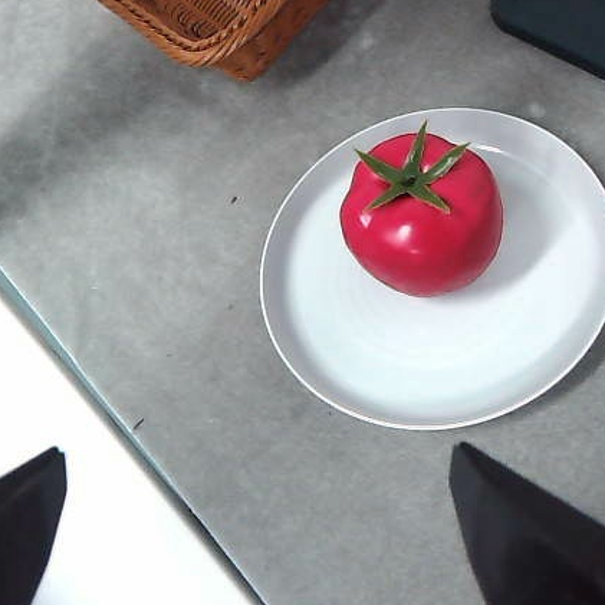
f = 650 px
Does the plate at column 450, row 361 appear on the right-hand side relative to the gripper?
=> yes
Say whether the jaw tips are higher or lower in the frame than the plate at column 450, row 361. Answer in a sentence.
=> The jaw tips are lower in the frame.
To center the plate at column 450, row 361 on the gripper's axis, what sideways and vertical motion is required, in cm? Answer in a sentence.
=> To center the plate at column 450, row 361 on the tool axis, the gripper moves 9.9 centimeters right and 7.4 centimeters down.
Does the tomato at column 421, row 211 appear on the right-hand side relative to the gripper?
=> yes
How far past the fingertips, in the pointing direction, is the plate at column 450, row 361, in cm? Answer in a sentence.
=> The forward offset of the plate at column 450, row 361 from the gripper's fingertips along the gripper's pointing direction is 19.9 centimeters.
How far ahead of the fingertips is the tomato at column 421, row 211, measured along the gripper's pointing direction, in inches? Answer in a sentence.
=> Only counting the approach direction, the tomato at column 421, row 211 is forward of the fingertip plane by 7.6 inches.
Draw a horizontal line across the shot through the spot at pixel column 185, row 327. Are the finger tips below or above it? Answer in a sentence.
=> In the shot, the finger tips are below the spot at pixel column 185, row 327.
